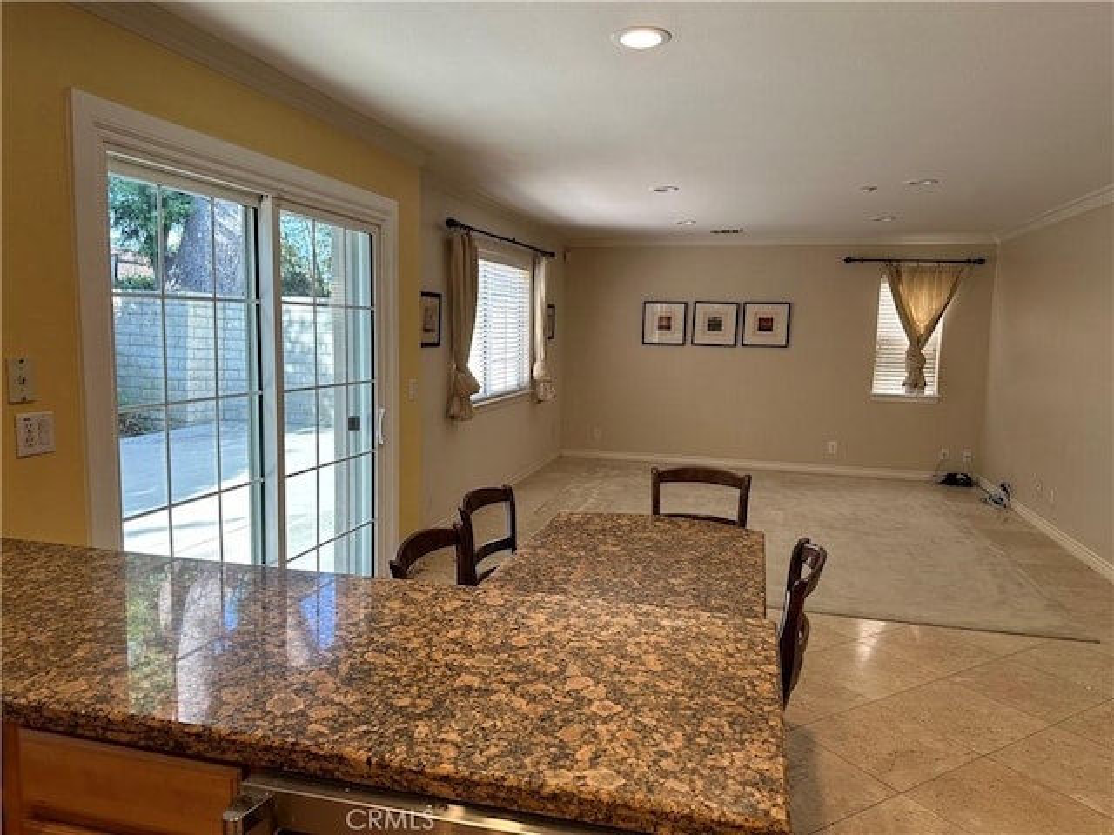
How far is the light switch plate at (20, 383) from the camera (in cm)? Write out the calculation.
Endpoints: (19, 357), (21, 403)
Physical size: about 11.9 cm
Apparent size = sqrt((21 - 19)^2 + (403 - 357)^2) = 46 px
Focal length: about 750 px
Depth = focal length * physical size / apparent size = 750 * 11.9 / 46 = 194.0 cm
